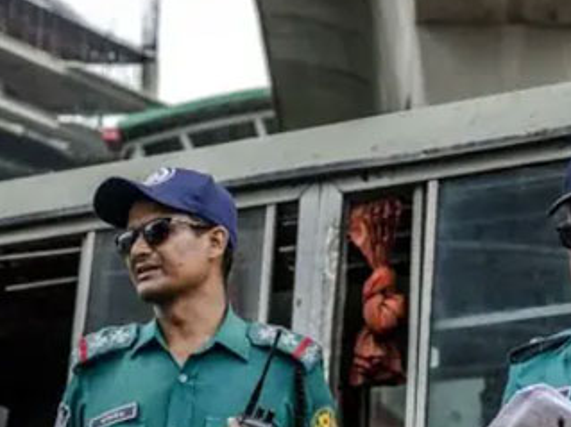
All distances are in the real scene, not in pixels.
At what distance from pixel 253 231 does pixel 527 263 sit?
3.85ft

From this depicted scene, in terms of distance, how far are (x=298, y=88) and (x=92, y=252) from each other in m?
6.50

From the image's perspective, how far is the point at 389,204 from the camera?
19.9 feet

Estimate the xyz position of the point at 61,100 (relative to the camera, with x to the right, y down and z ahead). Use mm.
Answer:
(-9245, -4656, 69236)

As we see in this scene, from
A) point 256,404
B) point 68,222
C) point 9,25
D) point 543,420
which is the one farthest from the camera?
point 9,25

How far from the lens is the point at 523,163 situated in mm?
5678

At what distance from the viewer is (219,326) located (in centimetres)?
405

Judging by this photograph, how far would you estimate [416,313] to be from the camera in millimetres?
5756

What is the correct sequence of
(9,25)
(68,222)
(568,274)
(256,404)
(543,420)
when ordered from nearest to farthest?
(543,420) → (256,404) → (568,274) → (68,222) → (9,25)

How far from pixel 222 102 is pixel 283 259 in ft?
105

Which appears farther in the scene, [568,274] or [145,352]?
[568,274]

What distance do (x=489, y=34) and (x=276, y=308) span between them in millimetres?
7369

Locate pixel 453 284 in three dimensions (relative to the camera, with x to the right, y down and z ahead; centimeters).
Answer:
(59, 25, 572)

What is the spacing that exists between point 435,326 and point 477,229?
14.6 inches

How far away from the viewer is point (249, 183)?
20.7 feet

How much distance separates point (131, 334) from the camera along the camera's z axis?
410cm

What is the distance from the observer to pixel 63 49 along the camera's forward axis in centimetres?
7068

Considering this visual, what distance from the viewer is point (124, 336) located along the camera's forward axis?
411 centimetres

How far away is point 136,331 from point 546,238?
6.42 ft

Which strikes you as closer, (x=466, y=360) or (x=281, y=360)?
(x=281, y=360)

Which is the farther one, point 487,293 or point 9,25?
point 9,25

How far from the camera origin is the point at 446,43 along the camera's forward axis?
13132 mm

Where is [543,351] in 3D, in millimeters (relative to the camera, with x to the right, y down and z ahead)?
(583, 312, 3667)
